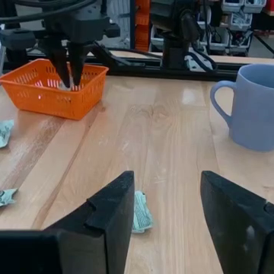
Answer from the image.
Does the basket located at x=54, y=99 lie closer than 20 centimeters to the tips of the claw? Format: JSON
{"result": false}
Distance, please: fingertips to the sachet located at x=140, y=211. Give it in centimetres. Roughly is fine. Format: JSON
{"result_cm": 16}
